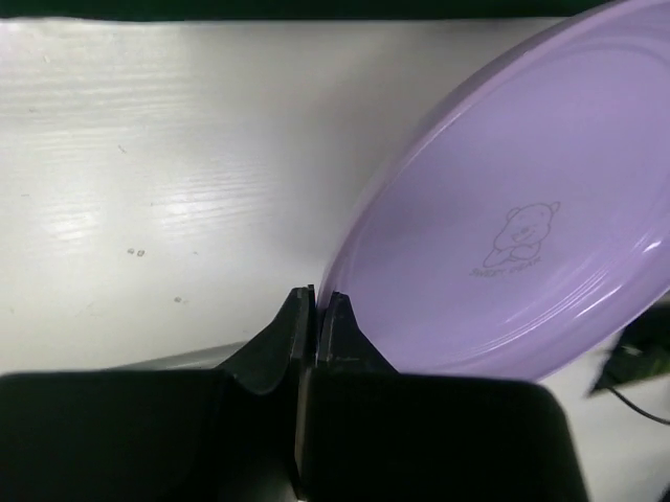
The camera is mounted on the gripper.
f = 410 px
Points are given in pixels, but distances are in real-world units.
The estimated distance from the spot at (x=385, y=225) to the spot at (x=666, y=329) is 16.2 in.
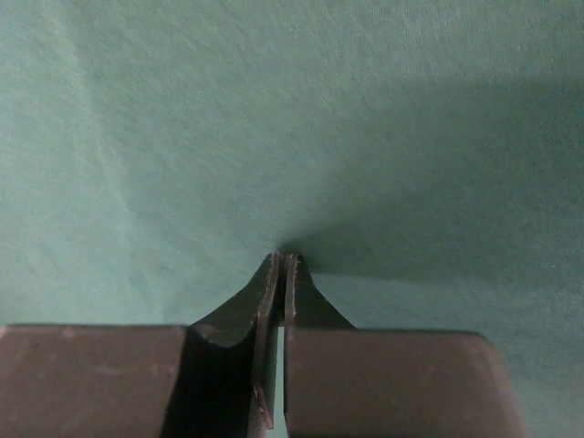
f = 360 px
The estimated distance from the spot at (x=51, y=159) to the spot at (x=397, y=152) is 5.6 in.
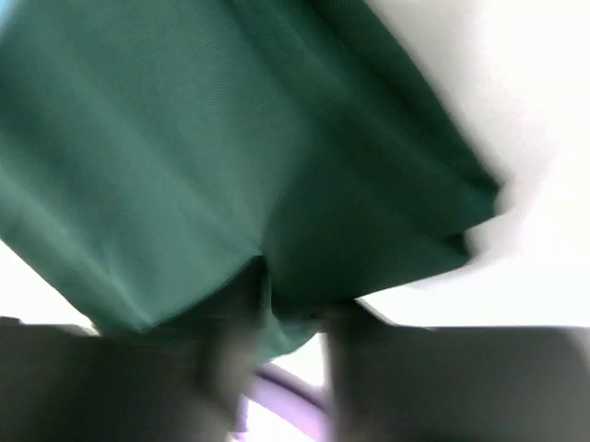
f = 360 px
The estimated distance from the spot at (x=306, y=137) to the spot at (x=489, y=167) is 2.1 in.
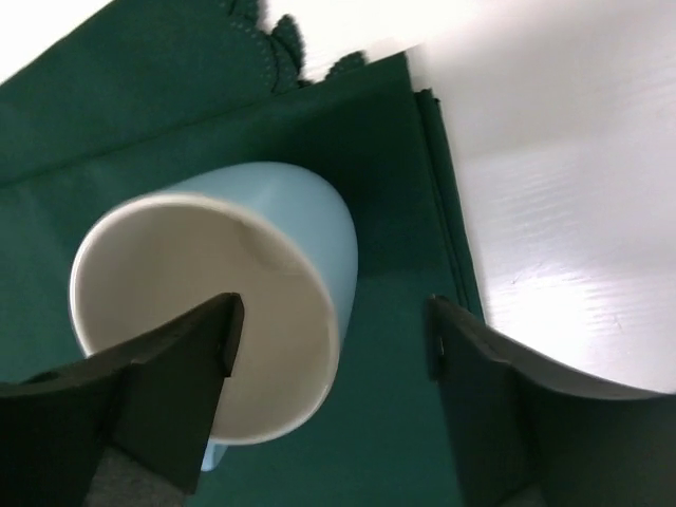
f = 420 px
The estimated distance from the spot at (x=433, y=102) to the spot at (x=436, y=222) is 2.1 in.
